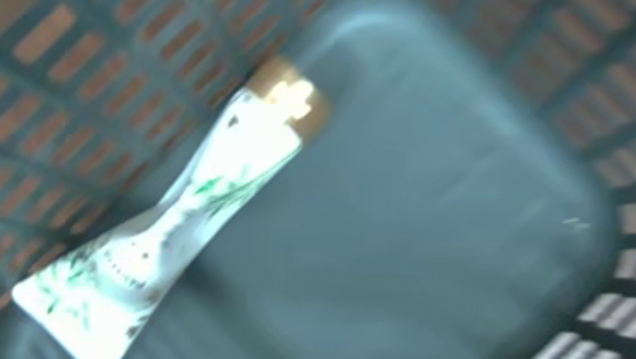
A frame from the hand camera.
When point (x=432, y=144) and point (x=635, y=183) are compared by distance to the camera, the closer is point (x=635, y=183).
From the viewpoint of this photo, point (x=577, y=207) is 35.1 cm away.
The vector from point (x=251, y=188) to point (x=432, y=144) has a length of 11.1 cm.
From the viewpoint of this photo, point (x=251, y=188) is 34.1 cm away.
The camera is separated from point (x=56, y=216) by 32.3 cm.
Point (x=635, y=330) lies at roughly 27.4 cm from the camera.
